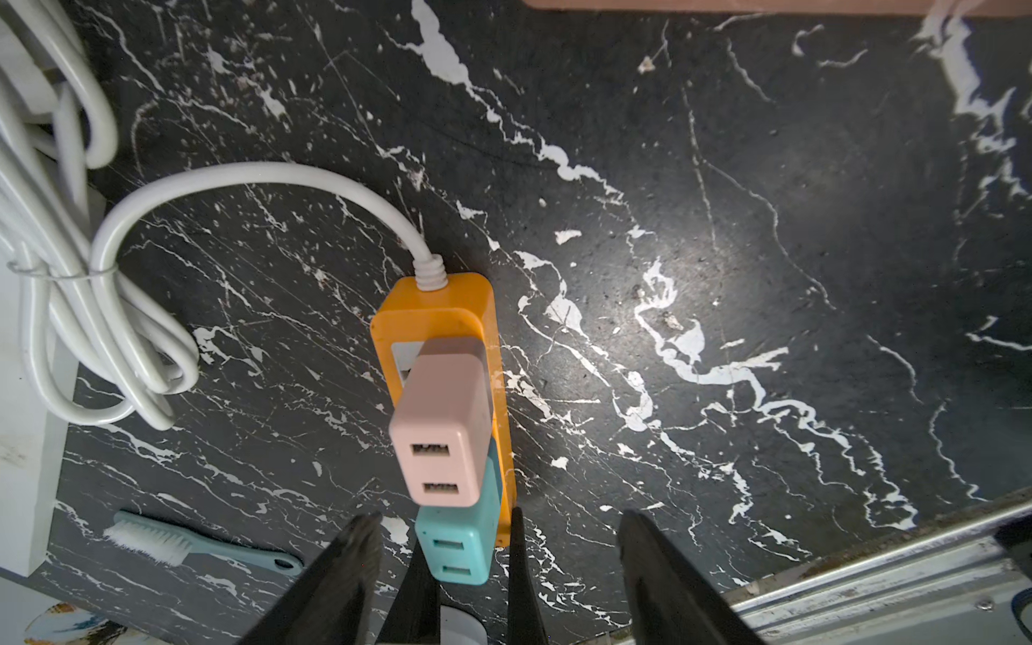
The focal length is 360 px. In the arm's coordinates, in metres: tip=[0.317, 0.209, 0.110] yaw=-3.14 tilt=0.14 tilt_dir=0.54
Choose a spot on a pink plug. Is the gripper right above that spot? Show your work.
Pink plug: at (441, 425)
Where the gripper would land: (526, 330)
Error right in the picture ≈ -0.022 m
Error up in the picture ≈ 0.013 m (measured in the arm's xy plane; from this camera angle, the point appears below the landing spot)
Picture right, in the arm's axes = (cos(yaw), sin(yaw)) = (cos(-3.14), sin(-3.14)) = (-1.000, -0.002)
Picture up, in the arm's axes = (-sin(yaw), cos(yaw)) = (0.002, -1.000)
Move = error right × picture right + error up × picture up = -0.022 × (-1.000, -0.002) + 0.013 × (0.002, -1.000) = (0.022, -0.013) m
Goal = tip + move = (0.317, 0.209) + (0.022, -0.013) = (0.339, 0.196) m
Length of the move = √(0.022² + (-0.013)²) = 0.026 m
Lined up (within 0.02 m)? 0.026 ≥ 0.02, so no
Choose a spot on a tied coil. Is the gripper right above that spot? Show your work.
Tied coil: at (112, 324)
Where the gripper would land: (526, 330)
Error right in the picture ≈ -0.176 m
Error up in the picture ≈ 0.014 m
Picture right, in the arm's axes = (cos(yaw), sin(yaw)) = (cos(-3.14), sin(-3.14)) = (-1.000, -0.002)
Picture up, in the arm's axes = (-sin(yaw), cos(yaw)) = (0.002, -1.000)
Move = error right × picture right + error up × picture up = -0.176 × (-1.000, -0.002) + 0.014 × (0.002, -1.000) = (0.176, -0.014) m
Goal = tip + move = (0.317, 0.209) + (0.176, -0.014) = (0.493, 0.195) m
Length of the move = √(0.176² + (-0.014)²) = 0.177 m
Lined up (within 0.02 m)? 0.177 ≥ 0.02, so no
